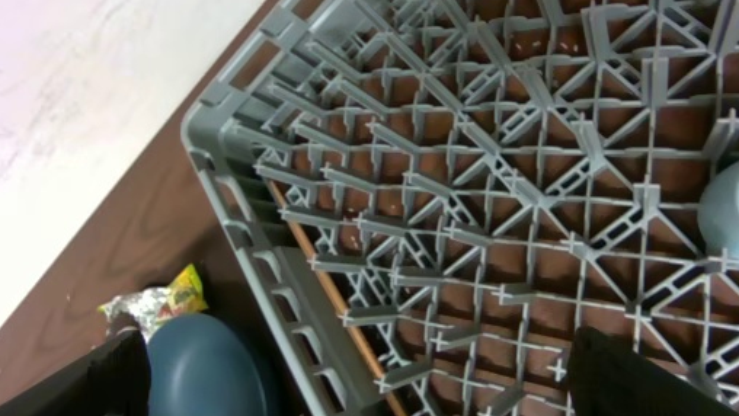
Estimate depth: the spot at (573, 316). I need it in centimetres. roughly 35.4 centimetres
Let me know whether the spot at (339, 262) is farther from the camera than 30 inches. no
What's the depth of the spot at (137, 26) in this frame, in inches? roughly 20.5 inches
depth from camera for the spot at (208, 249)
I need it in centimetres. roughly 56.4 centimetres
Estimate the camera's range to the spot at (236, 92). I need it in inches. roughly 18.7 inches
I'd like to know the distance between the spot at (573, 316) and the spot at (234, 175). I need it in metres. roughly 0.336 metres
